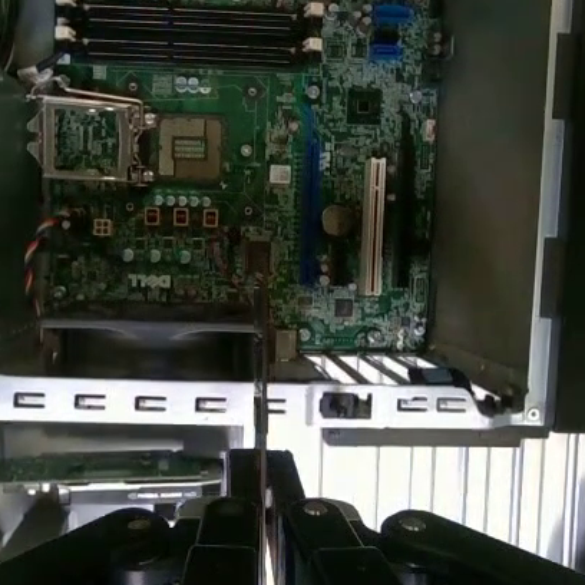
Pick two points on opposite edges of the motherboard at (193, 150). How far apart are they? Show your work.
True span ~ 24.3 cm
Opposite edges: (42, 142), (433, 164)
Span in the image = sqrt((433 - 42)**2 + (164 - 142)**2) = 392 px
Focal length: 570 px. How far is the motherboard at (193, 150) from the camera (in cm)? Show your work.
Depth = focal length * true span / span in the image = 570 * 24.3 / 392 = 35.3 cm
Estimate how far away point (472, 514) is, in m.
0.391
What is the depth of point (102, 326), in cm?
22.0
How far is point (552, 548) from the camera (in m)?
0.397
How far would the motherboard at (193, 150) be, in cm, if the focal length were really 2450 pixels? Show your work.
Depth = focal length * true span / span in the image = 2450 * 24.3 / 392 = 151.9 cm
